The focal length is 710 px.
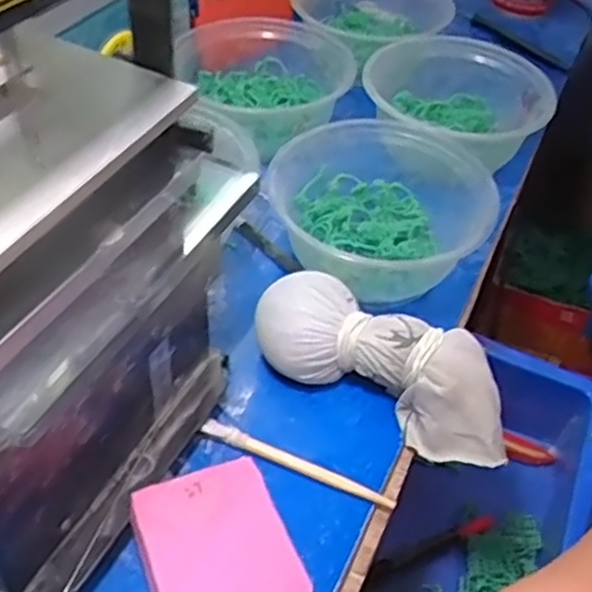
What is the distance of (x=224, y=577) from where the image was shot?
0.30 m

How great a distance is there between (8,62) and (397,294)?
0.25m

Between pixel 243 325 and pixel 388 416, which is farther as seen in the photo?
pixel 243 325

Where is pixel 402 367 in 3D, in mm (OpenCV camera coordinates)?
(55, 36, 366)

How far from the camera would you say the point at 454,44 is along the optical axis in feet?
1.79

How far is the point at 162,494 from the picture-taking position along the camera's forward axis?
1.034ft

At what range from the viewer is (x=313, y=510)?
34.7 cm

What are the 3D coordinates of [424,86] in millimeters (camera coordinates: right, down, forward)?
(104, -170, 573)

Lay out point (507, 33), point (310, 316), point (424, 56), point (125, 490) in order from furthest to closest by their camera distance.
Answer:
point (507, 33) → point (424, 56) → point (310, 316) → point (125, 490)

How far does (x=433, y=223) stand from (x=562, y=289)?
0.36 metres

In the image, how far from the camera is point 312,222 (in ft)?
1.50

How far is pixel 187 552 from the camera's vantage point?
300 mm

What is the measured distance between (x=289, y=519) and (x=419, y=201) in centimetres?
23.0

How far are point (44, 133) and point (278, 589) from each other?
0.651 feet

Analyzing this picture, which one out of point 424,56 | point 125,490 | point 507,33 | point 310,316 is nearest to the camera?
point 125,490

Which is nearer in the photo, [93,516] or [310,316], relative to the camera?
[93,516]

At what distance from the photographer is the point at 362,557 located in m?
0.34

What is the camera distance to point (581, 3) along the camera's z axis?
28.31 inches

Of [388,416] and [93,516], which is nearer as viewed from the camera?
[93,516]

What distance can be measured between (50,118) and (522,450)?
0.41 metres

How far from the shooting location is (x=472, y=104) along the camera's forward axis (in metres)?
0.55

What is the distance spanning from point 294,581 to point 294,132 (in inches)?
12.38

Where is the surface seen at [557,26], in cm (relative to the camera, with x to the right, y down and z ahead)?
(26.6, -27.4, 71.1)
